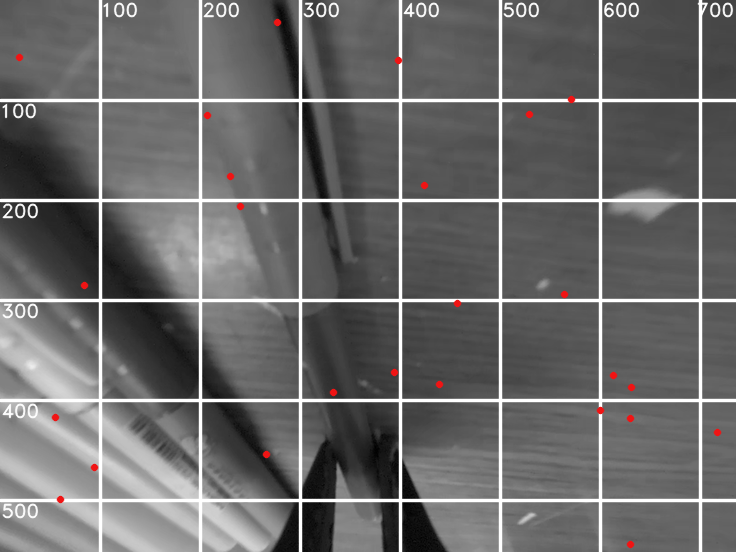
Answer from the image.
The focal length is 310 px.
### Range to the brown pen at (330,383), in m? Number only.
0.069

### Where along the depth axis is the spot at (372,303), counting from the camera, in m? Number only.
0.071

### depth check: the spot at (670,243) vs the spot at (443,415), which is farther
spot at (443,415)

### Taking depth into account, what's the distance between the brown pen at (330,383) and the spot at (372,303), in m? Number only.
0.019

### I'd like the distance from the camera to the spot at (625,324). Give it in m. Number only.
0.075

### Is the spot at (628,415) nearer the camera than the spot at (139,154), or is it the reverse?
spot at (139,154)

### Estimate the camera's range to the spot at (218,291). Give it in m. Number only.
0.069

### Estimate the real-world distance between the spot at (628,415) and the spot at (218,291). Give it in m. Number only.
0.116

